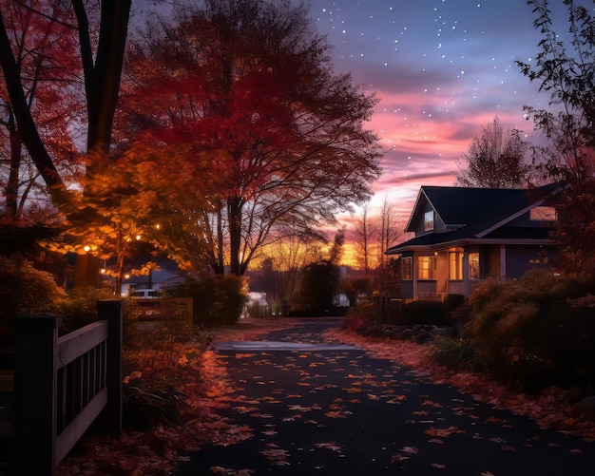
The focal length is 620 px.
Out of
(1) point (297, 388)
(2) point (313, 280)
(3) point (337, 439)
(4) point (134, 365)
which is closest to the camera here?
(3) point (337, 439)

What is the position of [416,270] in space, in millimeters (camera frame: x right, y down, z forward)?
(6742, 1827, 34844)

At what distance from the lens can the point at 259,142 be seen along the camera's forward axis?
939 inches

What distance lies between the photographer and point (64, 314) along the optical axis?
7.79 meters

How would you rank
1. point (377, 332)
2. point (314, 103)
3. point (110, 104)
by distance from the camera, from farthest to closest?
point (314, 103) > point (377, 332) > point (110, 104)

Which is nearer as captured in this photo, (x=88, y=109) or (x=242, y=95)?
(x=88, y=109)

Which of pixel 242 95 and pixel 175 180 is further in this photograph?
pixel 242 95

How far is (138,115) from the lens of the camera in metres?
23.0

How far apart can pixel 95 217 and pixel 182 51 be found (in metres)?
10.8

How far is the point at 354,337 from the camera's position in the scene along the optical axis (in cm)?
2041

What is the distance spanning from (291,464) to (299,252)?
42564mm

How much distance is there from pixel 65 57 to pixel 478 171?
35859mm

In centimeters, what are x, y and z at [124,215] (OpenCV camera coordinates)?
(-381, -50, 1355)

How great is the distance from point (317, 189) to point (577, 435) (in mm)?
20685

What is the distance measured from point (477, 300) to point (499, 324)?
1.60 meters

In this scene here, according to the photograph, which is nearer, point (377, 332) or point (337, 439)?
point (337, 439)

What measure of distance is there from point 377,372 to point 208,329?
1159cm

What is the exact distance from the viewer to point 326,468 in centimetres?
576

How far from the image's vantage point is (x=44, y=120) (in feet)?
67.3

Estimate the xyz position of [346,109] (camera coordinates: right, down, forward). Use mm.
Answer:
(1929, -5057, 24297)

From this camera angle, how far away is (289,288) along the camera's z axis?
41.4 metres

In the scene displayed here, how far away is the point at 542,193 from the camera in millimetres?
23484

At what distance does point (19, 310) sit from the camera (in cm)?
750
